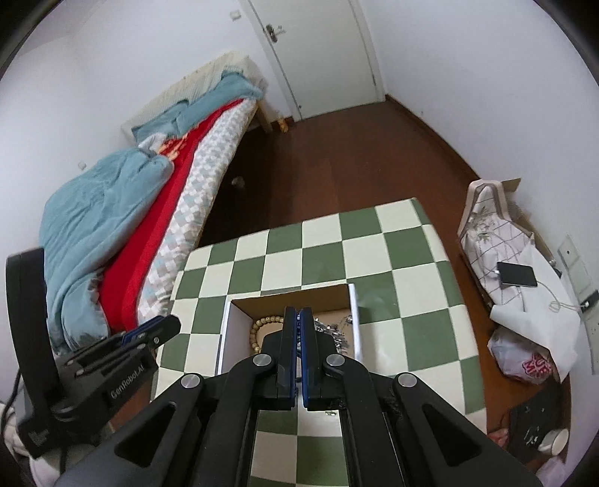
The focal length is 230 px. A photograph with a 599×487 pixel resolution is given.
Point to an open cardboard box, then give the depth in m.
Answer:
(239, 333), 0.324 m

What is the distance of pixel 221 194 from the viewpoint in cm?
155.1

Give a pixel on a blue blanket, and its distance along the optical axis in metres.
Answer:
[105,224], 0.599 metres

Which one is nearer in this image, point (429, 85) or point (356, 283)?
point (356, 283)

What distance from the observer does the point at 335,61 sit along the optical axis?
1.485m

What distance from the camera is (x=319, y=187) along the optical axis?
123.8 centimetres

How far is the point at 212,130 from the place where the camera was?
3.696 feet

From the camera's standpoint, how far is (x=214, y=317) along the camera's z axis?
40.4cm

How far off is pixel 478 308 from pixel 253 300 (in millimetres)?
757

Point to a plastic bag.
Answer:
(524,359)

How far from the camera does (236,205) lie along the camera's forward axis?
4.579ft

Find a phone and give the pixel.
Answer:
(516,275)

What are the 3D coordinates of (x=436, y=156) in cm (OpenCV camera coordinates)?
(82.5, -58.3, 110.9)

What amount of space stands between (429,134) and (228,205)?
4.713 feet

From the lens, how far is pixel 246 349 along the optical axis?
0.330m

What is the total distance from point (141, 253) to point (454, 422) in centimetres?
71.6

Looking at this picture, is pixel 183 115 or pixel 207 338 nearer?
pixel 207 338

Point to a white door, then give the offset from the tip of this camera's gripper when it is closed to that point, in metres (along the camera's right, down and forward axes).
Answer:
[318, 56], offset (0.179, -1.753, 1.318)

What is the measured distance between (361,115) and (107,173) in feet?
6.350

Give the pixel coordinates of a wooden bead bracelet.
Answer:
(258,330)

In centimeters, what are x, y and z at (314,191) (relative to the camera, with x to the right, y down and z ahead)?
(8.9, -34.1, 123.0)

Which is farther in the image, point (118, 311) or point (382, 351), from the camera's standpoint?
point (118, 311)

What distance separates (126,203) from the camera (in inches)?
25.64
